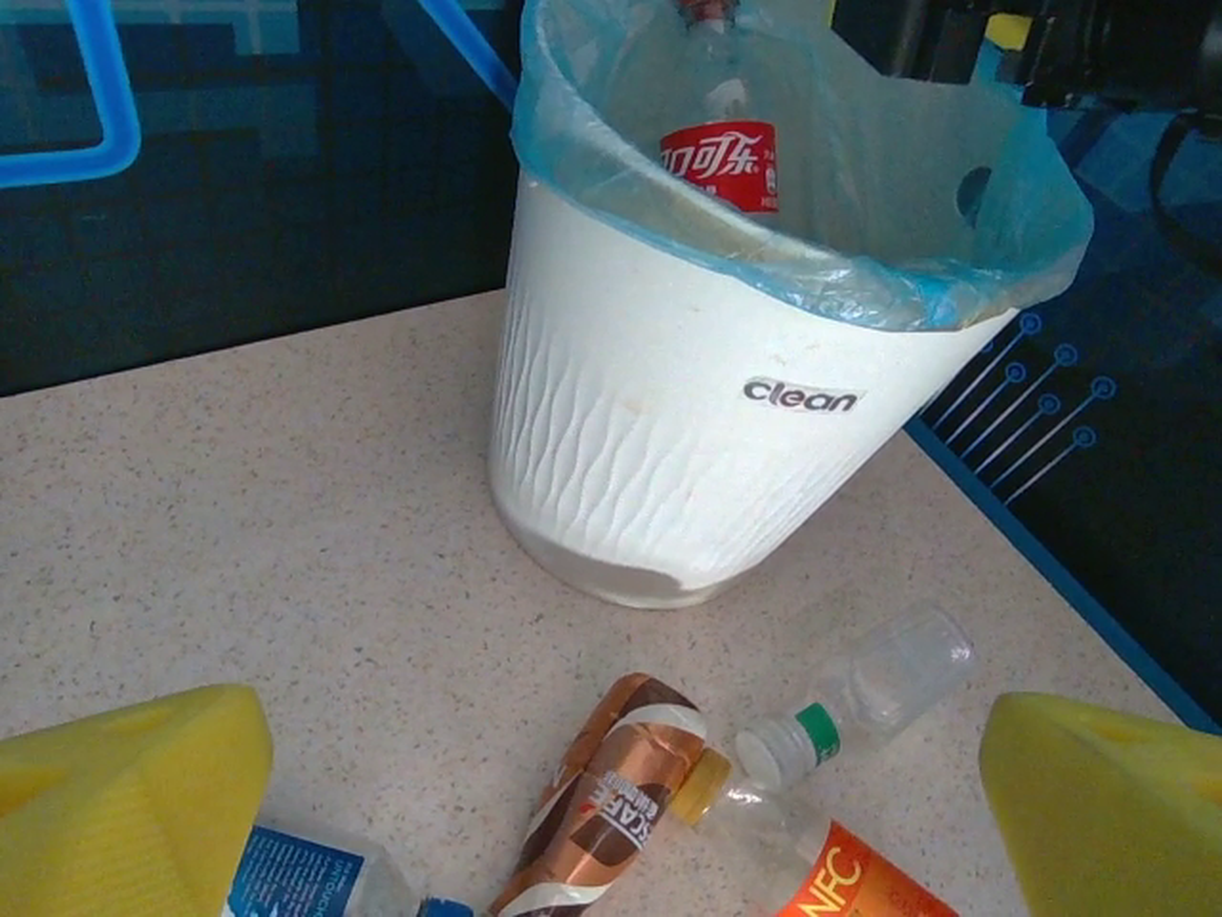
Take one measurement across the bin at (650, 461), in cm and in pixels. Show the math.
Physical size ≈ 22.6 cm
Edge pixels: (506, 288), (1007, 324)
Apparent size = √((1007 - 506)² + (324 - 288)²) = 502 px
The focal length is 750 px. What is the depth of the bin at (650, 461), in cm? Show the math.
Distance = focal length · physical size / apparent size = 750 · 22.6 / 502 = 33.8 cm
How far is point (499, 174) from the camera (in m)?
0.56
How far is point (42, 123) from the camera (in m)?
0.37
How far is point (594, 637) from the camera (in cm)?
47.1
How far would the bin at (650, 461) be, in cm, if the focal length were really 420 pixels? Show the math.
Distance = focal length · physical size / apparent size = 420 · 22.6 / 502 = 18.9 cm
